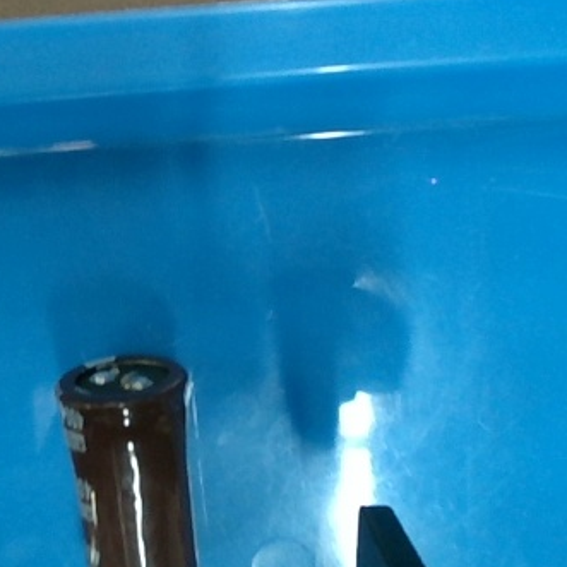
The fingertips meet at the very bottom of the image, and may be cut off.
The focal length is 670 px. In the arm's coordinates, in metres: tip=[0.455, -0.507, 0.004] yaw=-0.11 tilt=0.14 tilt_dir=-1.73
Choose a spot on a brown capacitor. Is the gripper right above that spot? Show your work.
Brown capacitor: pixel (132, 499)
Going straight down, the gripper lands at: (160, 542)
Offset right in the picture ≈ -0.004 m
Offset up in the picture ≈ 0.022 m
Picture right, in the arm's axes = (cos(yaw), sin(yaw)) = (cos(-0.11), sin(-0.11)) = (0.994, -0.110)
Picture up, in the arm's axes = (-sin(yaw), cos(yaw)) = (0.110, 0.994)
Move = offset right × picture right + offset up × picture up = -0.004 × (0.994, -0.110) + 0.022 × (0.110, 0.994) = (-0.002, 0.022) m
New position = tip + move = (0.455, -0.507) + (-0.002, 0.022) = (0.453, -0.485) m
Length of the move = √((-0.002)² + 0.022²) = 0.022 m
Lined up (within 0.02 m)? 0.022 ≥ 0.02, so no
